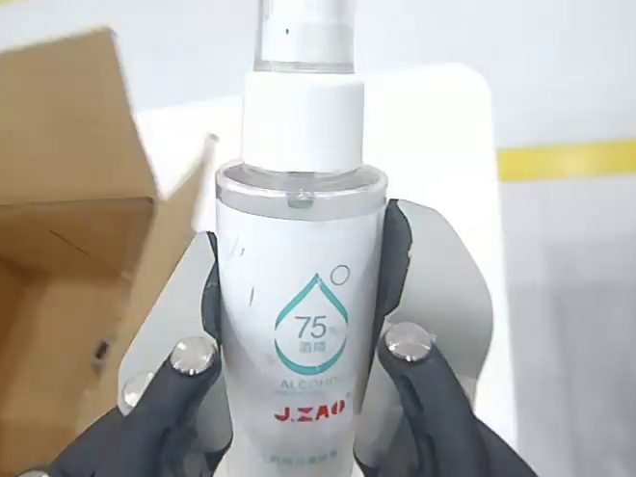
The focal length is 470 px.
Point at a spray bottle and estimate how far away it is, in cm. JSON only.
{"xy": [303, 206], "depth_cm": 9.5}
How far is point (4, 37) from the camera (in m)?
2.295
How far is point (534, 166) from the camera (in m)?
1.104
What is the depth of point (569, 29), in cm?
125.3
